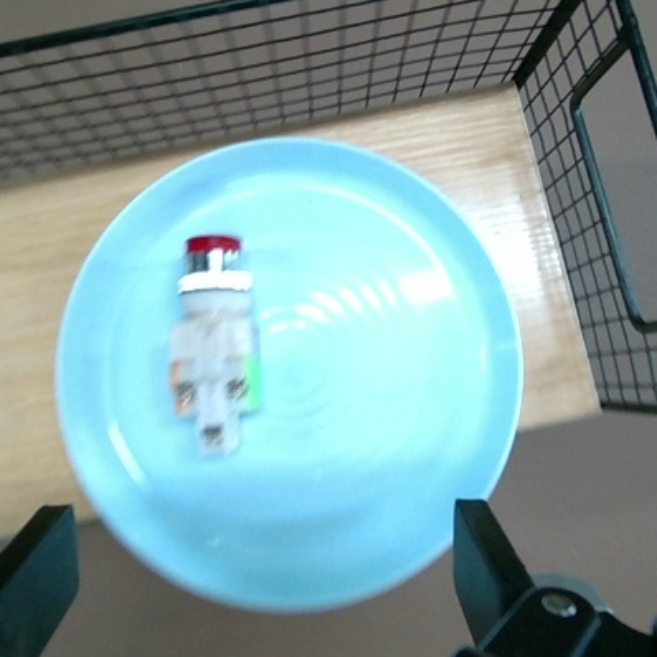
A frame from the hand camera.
For the next grasp on the plate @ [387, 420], shift left or shift right? Tell me briefly. Right, that's it.
From where this photo was taken, how far away is the plate (inches)? Answer in a sentence. That's 10.8 inches.
